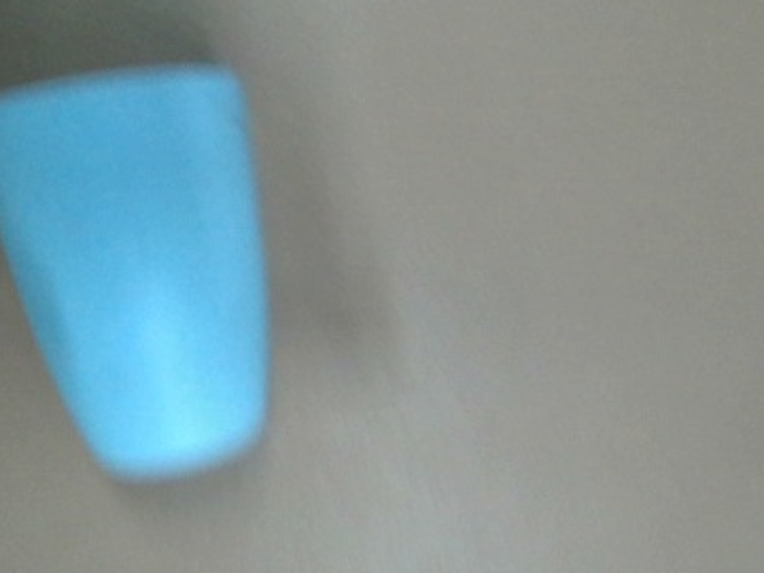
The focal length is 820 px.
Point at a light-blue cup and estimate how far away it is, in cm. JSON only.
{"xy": [117, 172], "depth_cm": 20.3}
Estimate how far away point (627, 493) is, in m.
0.300
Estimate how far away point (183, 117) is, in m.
0.211
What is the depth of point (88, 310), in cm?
21.1
